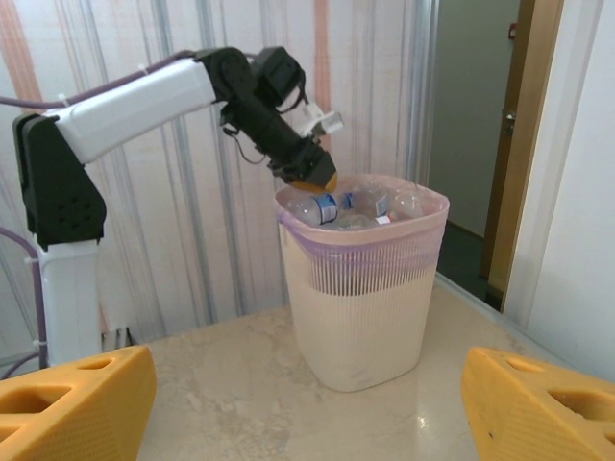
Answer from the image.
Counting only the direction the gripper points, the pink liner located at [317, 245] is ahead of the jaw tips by 14.8 in.
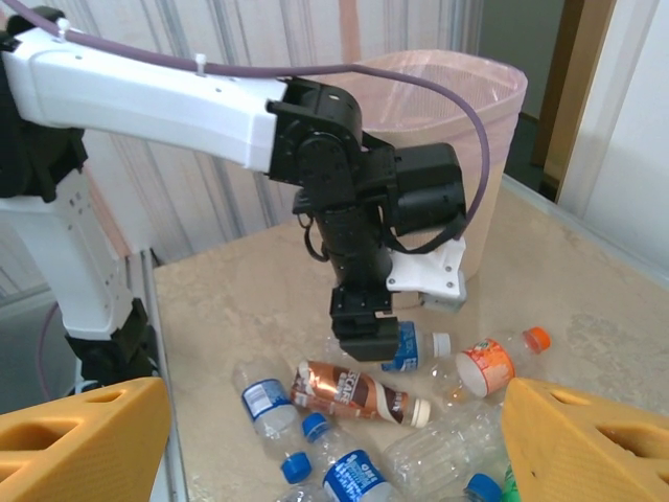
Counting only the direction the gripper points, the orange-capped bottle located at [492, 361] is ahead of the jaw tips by 11.9 in.
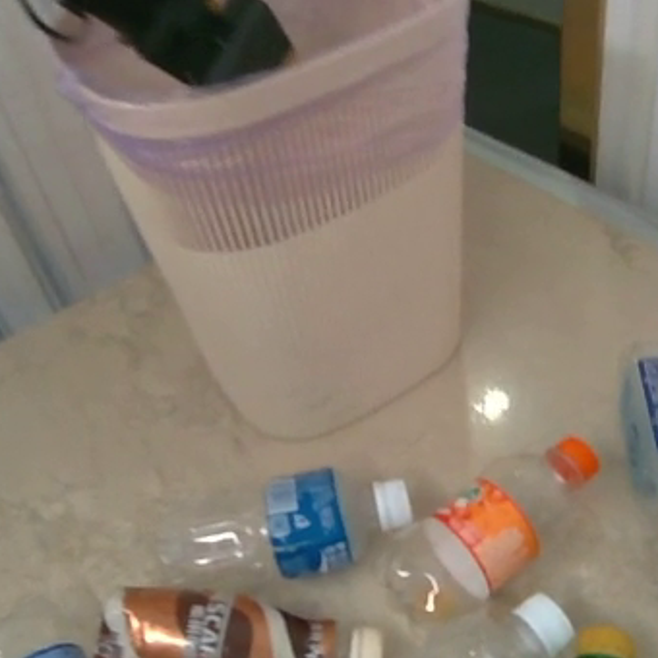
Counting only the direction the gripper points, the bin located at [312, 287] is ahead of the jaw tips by 14.3 in.
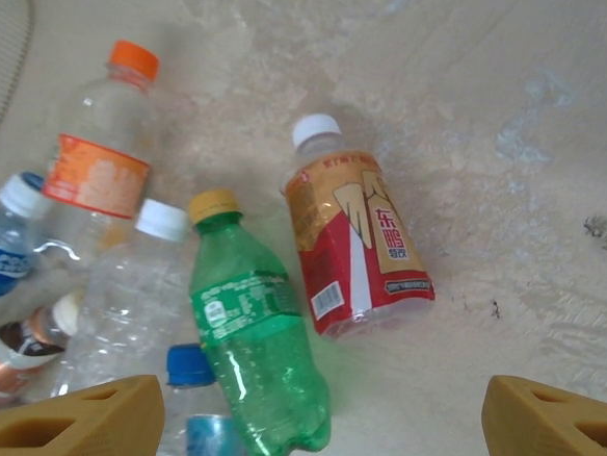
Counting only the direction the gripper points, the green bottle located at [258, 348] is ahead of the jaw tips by 3.9 in.
